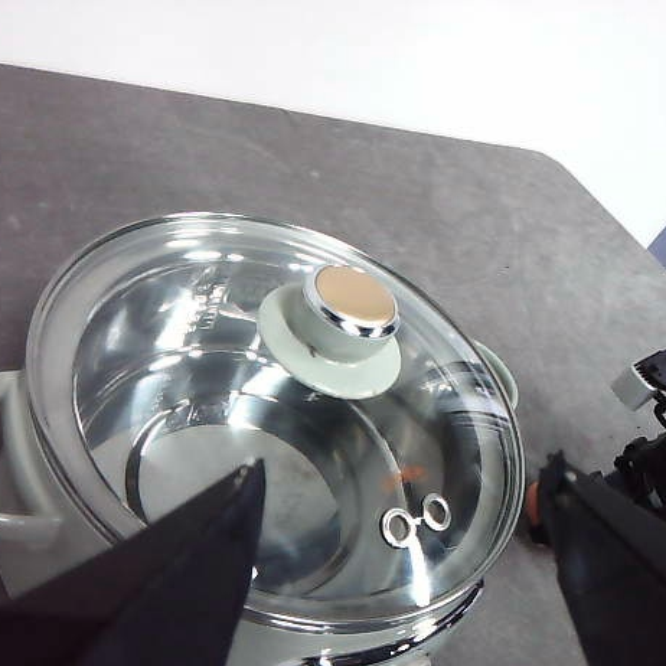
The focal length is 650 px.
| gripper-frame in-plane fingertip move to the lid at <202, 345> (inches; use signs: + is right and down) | -4.5, 2.3 |
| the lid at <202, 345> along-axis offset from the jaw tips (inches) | 9.3 |
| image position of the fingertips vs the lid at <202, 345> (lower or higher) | lower |
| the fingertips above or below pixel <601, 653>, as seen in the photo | above |
